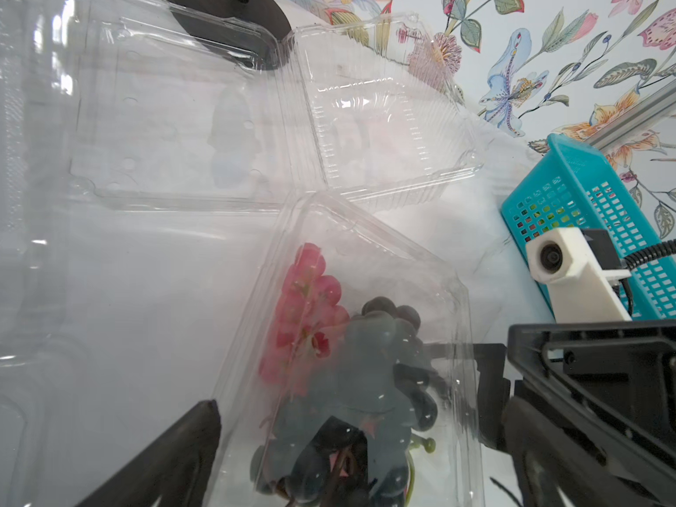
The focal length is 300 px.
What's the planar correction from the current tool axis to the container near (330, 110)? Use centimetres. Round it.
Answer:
left: 3 cm, up: 7 cm
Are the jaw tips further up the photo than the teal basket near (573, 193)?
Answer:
no
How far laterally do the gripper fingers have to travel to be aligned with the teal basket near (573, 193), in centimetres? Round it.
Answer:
right: 24 cm
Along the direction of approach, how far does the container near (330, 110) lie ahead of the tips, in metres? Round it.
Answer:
0.28 m
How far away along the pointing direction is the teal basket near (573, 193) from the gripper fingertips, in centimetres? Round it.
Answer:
26 cm
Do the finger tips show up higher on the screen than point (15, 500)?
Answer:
yes
